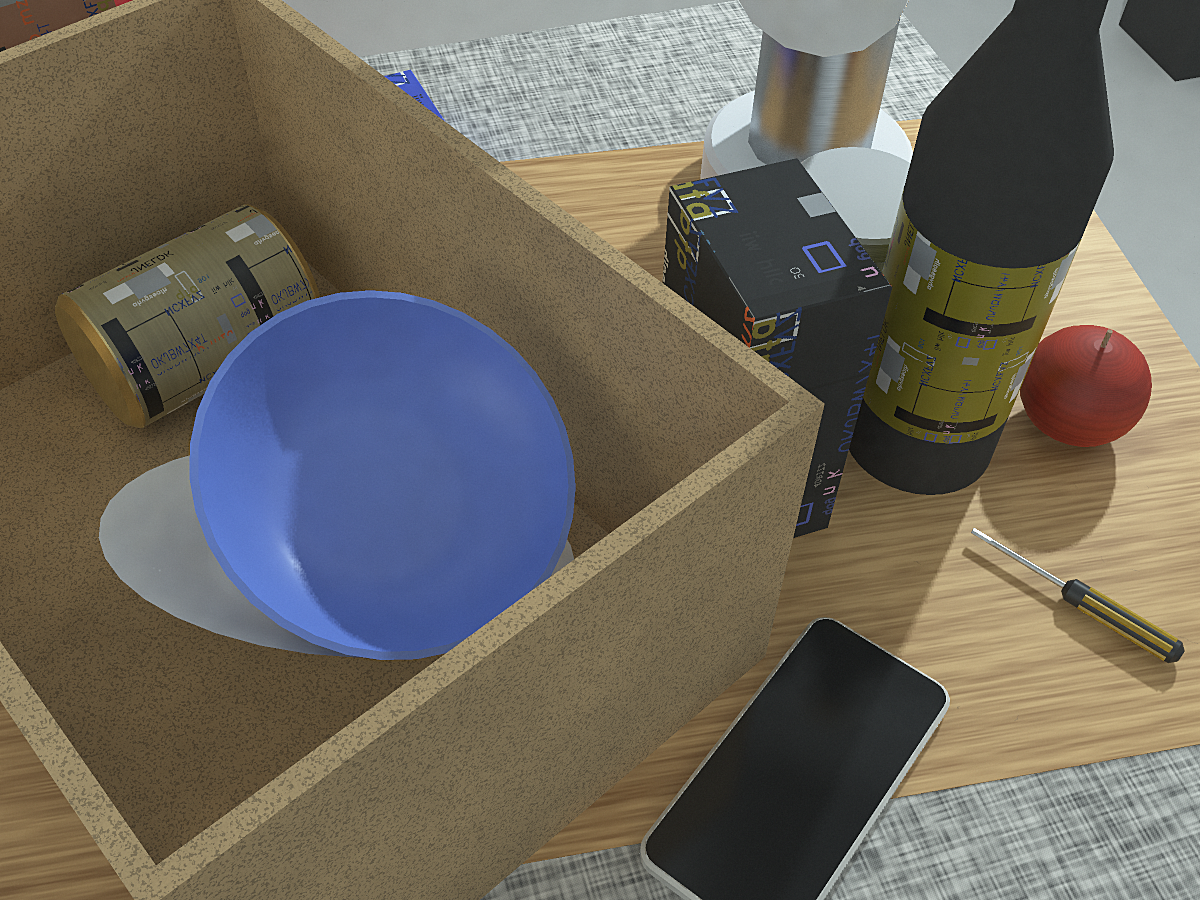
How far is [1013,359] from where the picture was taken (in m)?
0.553

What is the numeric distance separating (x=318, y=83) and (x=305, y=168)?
0.073 metres

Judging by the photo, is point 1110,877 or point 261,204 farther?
point 261,204

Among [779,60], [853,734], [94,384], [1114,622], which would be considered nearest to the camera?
[853,734]

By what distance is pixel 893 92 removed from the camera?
0.839 m

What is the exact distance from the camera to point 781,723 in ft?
1.744

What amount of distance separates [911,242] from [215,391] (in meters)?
0.287

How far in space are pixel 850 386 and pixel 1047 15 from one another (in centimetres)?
16.0

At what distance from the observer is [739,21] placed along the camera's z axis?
0.891 metres

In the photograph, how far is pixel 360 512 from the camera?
0.491 meters

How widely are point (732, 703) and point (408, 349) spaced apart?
0.677ft

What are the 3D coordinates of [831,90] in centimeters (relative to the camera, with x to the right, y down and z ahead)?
(12.5, -19.4, 67.6)

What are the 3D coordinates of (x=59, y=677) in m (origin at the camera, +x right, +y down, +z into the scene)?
(-0.235, 0.099, 0.545)

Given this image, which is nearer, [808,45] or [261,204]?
[808,45]

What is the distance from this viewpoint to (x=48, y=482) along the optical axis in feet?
2.011

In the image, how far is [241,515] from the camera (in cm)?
46.4

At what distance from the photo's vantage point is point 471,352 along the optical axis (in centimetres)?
50.9
